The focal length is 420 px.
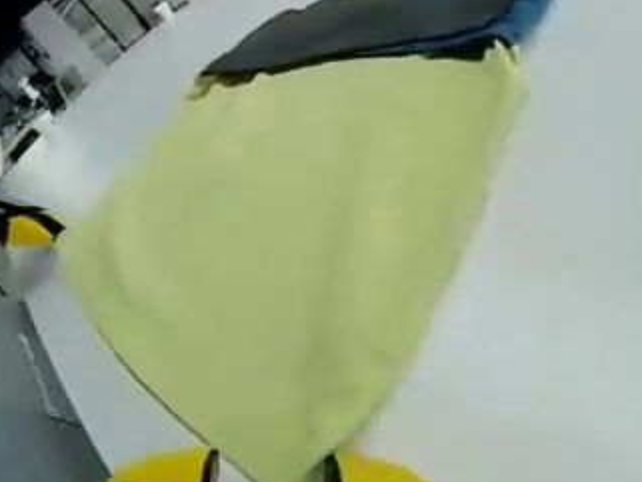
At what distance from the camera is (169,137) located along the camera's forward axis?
383mm

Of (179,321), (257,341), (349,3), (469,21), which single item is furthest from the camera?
(349,3)

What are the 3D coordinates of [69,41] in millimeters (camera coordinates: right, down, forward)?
(-3392, -2859, 4620)

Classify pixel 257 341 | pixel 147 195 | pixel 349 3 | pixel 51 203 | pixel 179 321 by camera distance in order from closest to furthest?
1. pixel 257 341
2. pixel 179 321
3. pixel 147 195
4. pixel 349 3
5. pixel 51 203

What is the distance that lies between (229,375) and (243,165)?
0.149 meters

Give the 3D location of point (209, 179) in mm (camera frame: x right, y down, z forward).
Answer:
(-75, -42, 275)

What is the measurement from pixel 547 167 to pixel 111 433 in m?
0.223

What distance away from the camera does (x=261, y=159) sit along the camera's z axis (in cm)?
25.7

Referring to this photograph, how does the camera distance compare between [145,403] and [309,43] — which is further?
[309,43]

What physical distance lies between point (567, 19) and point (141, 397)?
325mm

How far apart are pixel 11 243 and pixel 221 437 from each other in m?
0.331

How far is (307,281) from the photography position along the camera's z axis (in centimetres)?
17.0

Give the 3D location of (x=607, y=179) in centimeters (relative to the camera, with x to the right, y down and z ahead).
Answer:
(10.9, -2.4, 13.2)

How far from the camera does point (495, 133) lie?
17.3cm

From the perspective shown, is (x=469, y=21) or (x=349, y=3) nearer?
(x=469, y=21)

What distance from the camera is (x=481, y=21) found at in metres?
0.229

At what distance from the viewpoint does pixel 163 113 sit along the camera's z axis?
465 mm

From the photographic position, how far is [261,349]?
0.519 feet

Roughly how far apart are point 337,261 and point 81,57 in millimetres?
6235

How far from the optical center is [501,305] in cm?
12.5

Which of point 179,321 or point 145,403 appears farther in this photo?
point 179,321

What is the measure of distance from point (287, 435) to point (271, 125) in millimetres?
212

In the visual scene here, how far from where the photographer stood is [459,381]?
115mm
